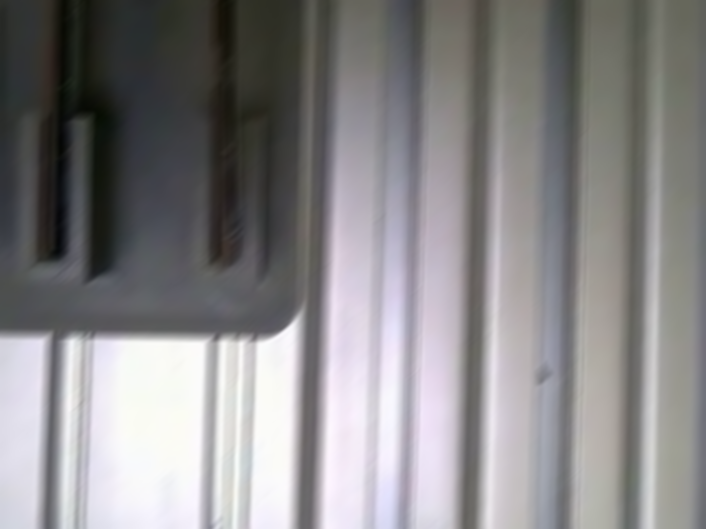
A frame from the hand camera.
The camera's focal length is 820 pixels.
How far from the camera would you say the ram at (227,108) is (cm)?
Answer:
17.9
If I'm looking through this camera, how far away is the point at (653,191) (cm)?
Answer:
20.6
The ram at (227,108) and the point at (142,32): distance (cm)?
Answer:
2.9
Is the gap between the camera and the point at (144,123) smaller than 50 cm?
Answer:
Yes.
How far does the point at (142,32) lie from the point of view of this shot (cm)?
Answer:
18.4
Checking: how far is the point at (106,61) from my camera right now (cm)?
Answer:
18.4
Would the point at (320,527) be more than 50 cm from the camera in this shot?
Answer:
No.
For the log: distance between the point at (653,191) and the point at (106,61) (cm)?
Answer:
13.5
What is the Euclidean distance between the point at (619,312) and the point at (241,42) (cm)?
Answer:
11.2
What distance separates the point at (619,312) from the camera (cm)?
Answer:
20.8
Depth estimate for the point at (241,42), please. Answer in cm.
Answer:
18.7
